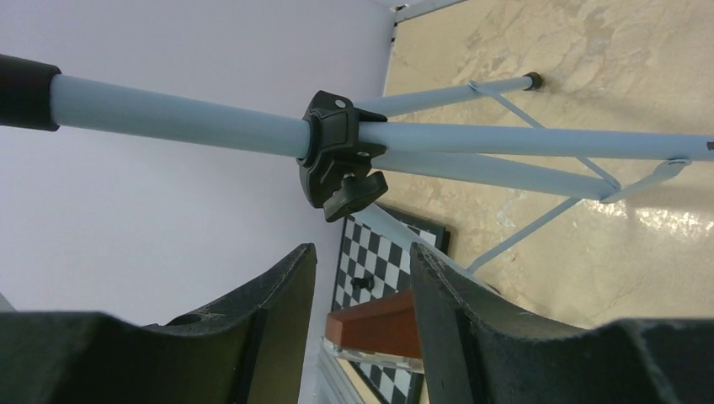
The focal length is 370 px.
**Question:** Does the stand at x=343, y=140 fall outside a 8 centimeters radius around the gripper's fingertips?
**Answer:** No

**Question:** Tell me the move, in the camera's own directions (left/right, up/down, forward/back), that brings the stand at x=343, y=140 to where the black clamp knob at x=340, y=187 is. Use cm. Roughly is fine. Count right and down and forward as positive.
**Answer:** [0, 2, 1]

